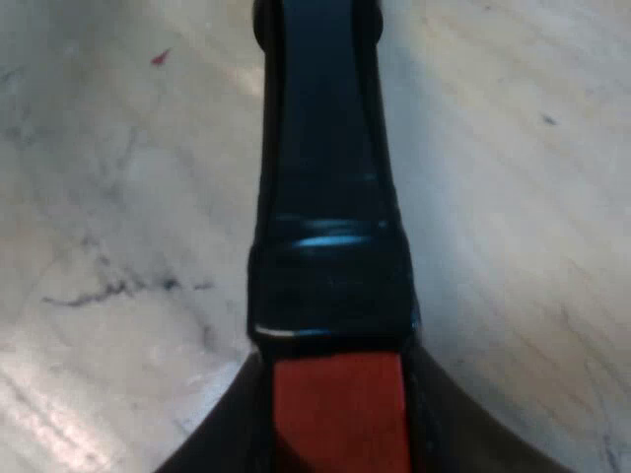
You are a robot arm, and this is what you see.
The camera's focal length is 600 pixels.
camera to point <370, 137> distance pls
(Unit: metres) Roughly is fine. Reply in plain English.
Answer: Relative to the camera, point <370, 137> sits at a depth of 0.10 metres.
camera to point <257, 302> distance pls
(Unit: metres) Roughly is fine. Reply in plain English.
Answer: Relative to the camera, point <257, 302> sits at a depth of 0.09 metres.
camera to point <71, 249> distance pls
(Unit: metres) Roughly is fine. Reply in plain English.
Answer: Relative to the camera, point <71, 249> sits at a depth of 0.15 metres.
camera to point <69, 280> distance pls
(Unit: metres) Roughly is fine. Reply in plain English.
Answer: Relative to the camera, point <69, 280> sits at a depth of 0.15 metres.
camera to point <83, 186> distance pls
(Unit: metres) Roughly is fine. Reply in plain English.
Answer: Relative to the camera, point <83, 186> sits at a depth of 0.15 metres.
